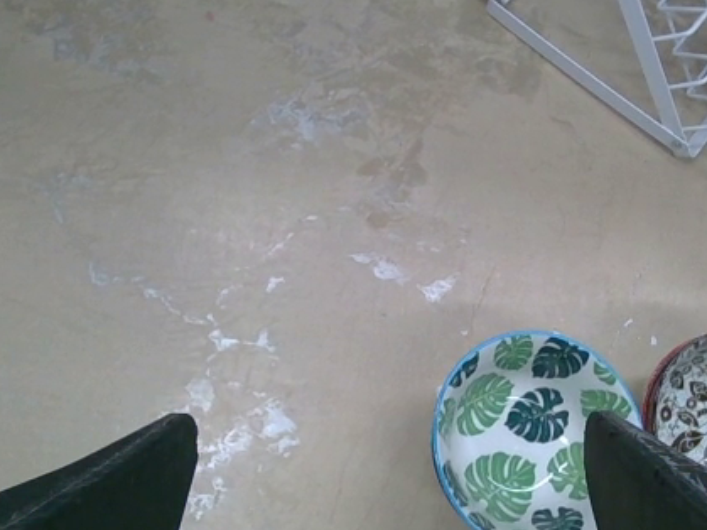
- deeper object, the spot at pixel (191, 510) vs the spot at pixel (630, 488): the spot at pixel (191, 510)
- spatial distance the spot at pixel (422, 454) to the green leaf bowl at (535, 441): 7.2 cm
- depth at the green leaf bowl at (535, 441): 38.4 cm
